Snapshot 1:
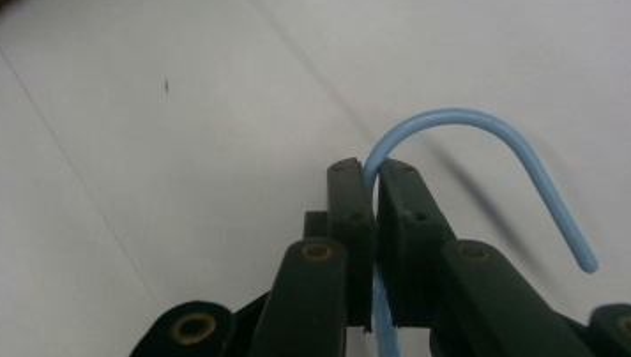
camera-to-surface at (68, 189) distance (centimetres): 14.7
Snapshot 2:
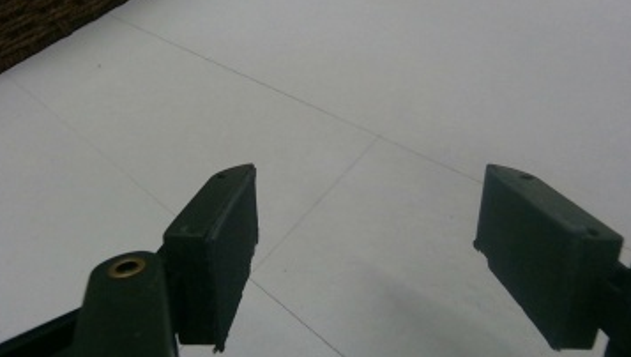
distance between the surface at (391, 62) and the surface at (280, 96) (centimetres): 7.0
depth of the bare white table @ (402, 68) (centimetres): 22.4
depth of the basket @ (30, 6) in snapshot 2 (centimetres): 29.6
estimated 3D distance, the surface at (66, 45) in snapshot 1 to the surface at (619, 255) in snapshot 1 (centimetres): 21.5
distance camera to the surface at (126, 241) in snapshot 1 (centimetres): 14.1
